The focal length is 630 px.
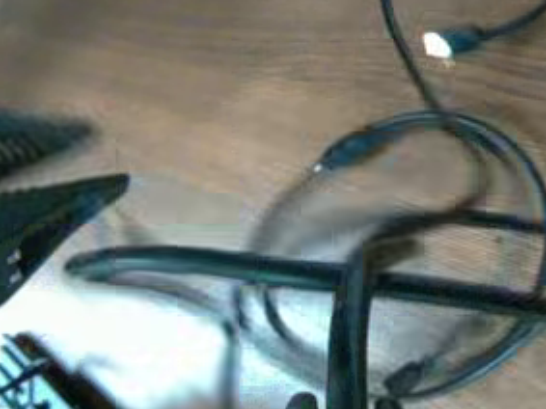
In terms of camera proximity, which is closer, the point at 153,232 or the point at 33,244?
the point at 33,244

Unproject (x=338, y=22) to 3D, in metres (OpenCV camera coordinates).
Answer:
(0.049, -0.133, 0.453)

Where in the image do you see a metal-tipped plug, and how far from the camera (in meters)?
(435, 43), 0.387 meters

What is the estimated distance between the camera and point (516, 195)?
330mm

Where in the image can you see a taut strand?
(382,282)

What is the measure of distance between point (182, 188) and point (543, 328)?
0.34 meters

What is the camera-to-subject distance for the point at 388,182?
1.292ft

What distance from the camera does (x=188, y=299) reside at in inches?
20.34

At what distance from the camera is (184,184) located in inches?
21.69

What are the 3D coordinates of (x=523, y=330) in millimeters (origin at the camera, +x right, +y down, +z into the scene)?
(131, 66, 314)

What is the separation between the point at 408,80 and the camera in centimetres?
39.8

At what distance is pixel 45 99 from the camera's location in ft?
2.55

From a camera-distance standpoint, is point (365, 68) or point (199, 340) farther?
point (199, 340)

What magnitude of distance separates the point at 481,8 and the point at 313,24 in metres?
0.14

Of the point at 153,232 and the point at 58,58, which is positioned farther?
the point at 58,58

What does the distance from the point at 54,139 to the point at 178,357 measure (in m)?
0.26

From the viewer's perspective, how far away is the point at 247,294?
0.47 meters

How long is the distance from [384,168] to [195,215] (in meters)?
0.19

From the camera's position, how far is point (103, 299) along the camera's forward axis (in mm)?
606
